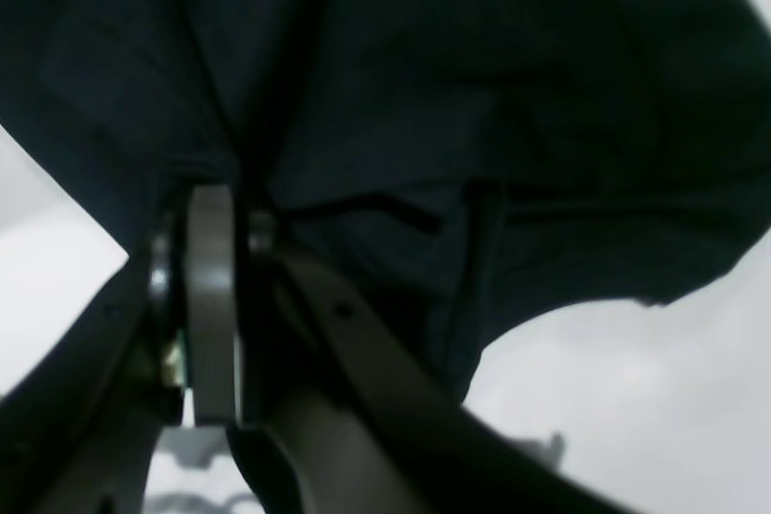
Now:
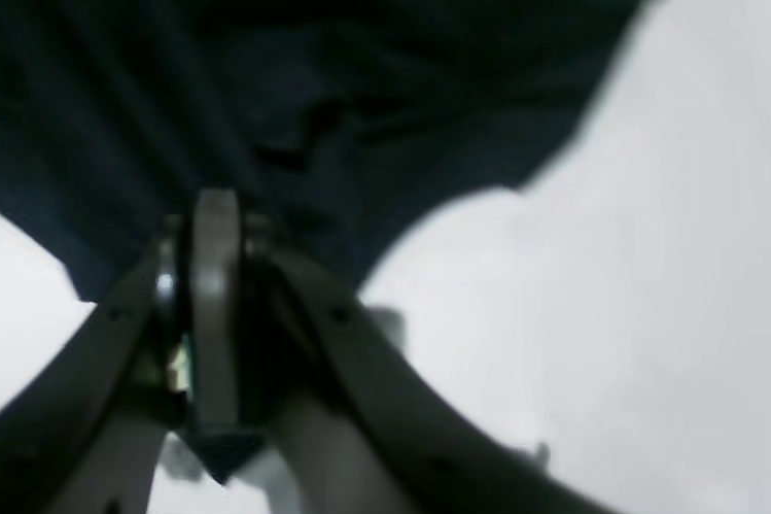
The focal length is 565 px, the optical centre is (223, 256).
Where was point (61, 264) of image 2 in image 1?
hidden
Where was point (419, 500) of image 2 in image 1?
on the gripper
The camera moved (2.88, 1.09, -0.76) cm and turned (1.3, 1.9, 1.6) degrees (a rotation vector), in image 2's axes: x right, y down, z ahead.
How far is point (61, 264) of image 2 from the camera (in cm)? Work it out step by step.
In image 1: hidden, so can't triangulate
Depth by eye ~ 26.3 cm
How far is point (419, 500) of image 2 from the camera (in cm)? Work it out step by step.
In image 1: it moves with the camera, so can't triangulate
Depth by eye ~ 5.2 cm
